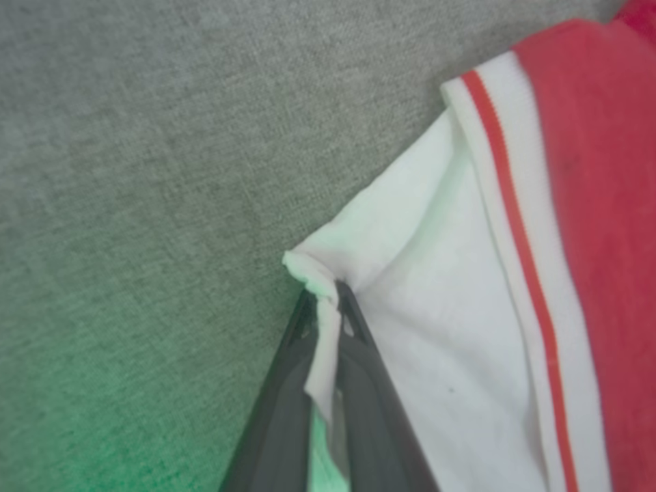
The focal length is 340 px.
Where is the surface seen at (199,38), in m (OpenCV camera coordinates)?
(-0.027, -0.044, 0.072)

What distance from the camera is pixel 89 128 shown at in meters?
0.068

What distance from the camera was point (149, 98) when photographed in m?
0.071

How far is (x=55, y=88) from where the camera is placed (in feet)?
0.217

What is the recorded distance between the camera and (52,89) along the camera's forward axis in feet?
0.217

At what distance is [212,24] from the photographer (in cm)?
7.3

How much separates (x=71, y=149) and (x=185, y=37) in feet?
0.109

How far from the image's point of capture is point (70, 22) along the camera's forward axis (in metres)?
0.065

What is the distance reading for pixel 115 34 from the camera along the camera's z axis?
0.223 feet

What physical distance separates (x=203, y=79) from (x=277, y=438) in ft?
0.244

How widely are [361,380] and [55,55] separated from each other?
90 millimetres

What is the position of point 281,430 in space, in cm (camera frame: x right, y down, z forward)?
(-0.8, 3.3, 5.9)

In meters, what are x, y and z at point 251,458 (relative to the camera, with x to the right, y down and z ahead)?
(-0.013, 0.036, 0.055)

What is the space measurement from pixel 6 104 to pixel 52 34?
0.054 feet

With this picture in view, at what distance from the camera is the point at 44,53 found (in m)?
0.065

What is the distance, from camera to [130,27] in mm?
68
